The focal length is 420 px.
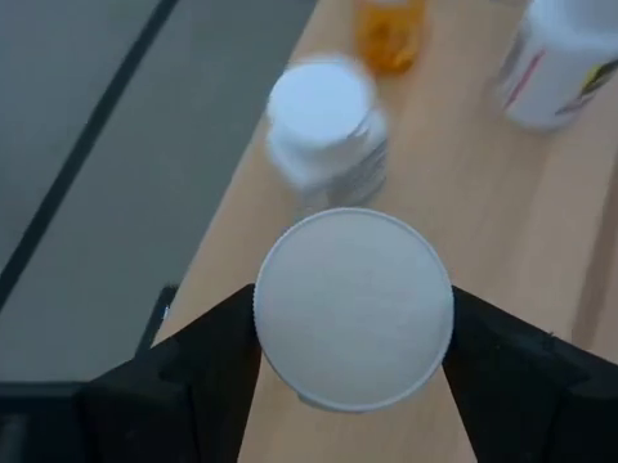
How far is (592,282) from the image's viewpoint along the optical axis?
1.098ft

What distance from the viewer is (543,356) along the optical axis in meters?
0.07

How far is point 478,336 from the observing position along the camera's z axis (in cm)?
8.2

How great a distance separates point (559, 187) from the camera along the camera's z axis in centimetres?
21.2

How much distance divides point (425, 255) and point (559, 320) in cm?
14.3

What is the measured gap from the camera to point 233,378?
0.08 metres

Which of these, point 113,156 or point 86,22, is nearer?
point 113,156

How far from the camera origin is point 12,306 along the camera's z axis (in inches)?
43.46

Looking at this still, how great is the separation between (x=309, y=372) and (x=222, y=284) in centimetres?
14.3

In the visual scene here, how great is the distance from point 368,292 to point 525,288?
0.14m

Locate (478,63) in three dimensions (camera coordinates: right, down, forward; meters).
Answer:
(0.098, -0.097, 0.239)

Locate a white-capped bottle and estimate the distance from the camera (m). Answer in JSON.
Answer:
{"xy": [354, 309], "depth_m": 0.090}

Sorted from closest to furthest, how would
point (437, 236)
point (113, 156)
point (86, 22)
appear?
point (437, 236) → point (113, 156) → point (86, 22)

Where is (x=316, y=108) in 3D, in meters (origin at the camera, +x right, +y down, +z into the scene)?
(0.003, -0.045, 0.152)

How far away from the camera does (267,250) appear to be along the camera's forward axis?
0.23 metres

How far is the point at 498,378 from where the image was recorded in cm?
7.5

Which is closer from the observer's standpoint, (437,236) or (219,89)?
(437,236)

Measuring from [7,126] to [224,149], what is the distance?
67.0 centimetres
